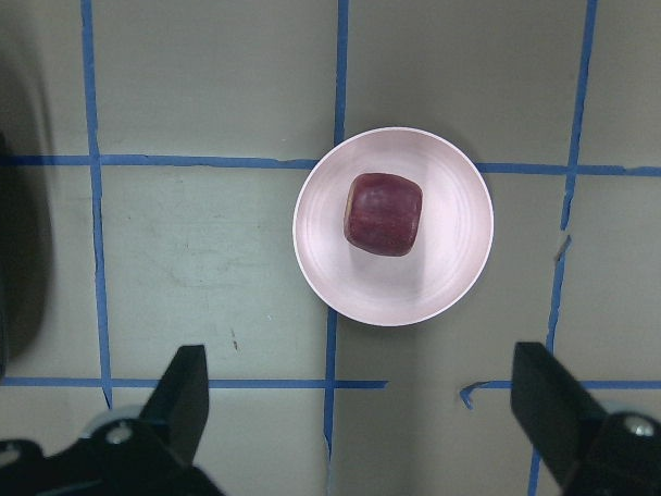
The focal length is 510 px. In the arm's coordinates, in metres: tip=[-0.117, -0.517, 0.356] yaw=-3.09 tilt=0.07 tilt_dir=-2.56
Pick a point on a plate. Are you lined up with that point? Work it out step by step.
Plate: pixel (376, 289)
Spot straight below the gripper: (321, 212)
Gap right in the picture ≈ 0.056 m
Gap up in the picture ≈ -0.081 m
Picture right, in the arm's axes = (cos(yaw), sin(yaw)) = (cos(-3.09), sin(-3.09)) = (-0.999, -0.052)
Picture up, in the arm's axes = (-sin(yaw), cos(yaw)) = (0.052, -0.999)
Move = gap right · picture right + gap up · picture up = 0.056 · (-0.999, -0.052) + (-0.081) · (0.052, -0.999) = (-0.060, 0.078) m
Goal = tip + move = (-0.117, -0.517) + (-0.060, 0.078) = (-0.177, -0.439) m
Length of the move = √((-0.060)² + 0.078²) = 0.098 m
Lined up (within 0.02 m)? 0.098 ≥ 0.02, so no
